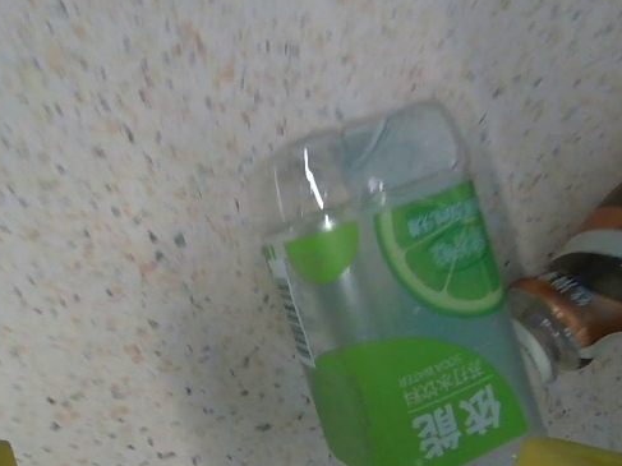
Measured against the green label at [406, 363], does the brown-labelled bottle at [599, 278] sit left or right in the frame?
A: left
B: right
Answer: B
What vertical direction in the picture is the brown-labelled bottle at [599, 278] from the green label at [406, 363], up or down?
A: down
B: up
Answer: B
